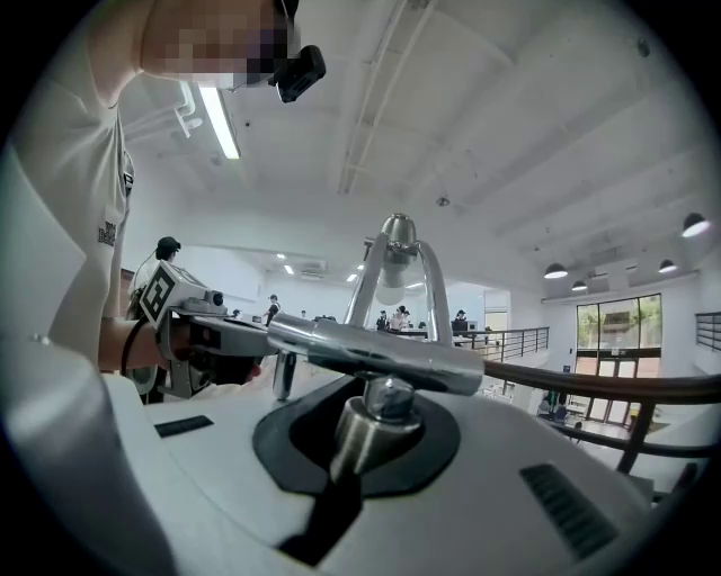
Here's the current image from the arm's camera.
How much farther into the scene does the spot at (451, 248) lie than the spot at (222, 210), in m? Answer: 1.06
Tell me if the spot at (512, 284) is farther away than the spot at (345, 255). (Y/N) Answer: Y.
Is the camera closer to the spot at (446, 269) than to the spot at (247, 176)? (Y/N) Answer: N.
What is the depth value of the spot at (419, 178), in m? Answer: 2.68
Straight-line distance, the spot at (446, 269) to the spot at (345, 255), in m? Answer: 2.23
